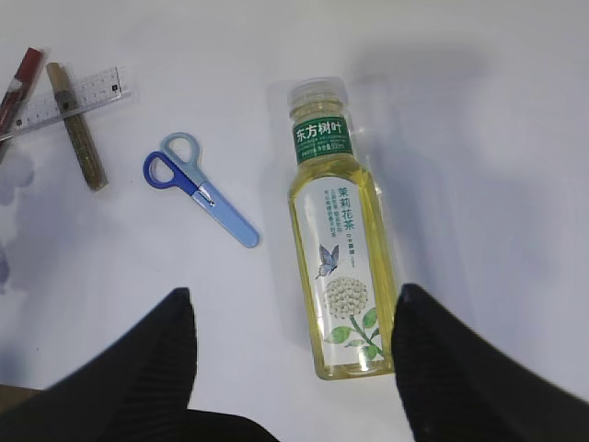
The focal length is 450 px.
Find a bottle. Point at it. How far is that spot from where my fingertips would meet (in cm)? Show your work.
Where the fingertips would meet: pixel (292, 298), depth ~ 12.1 cm
Bottle: pixel (340, 261), depth ~ 28.6 cm
Forward = object depth - fingertip depth = 28.6 - 12.1 = 16.5 cm
Right of the fingertips ~ 2.9 cm
Down from the fingertips ~ 1.1 cm
Distance = sqrt(forward**2 + right**2 + down**2) = sqrt(16.5**2 + 2.9**2 + 1.1**2) = 16.8 cm
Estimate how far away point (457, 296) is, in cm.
32.7
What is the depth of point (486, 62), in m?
0.343
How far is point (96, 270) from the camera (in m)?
0.395
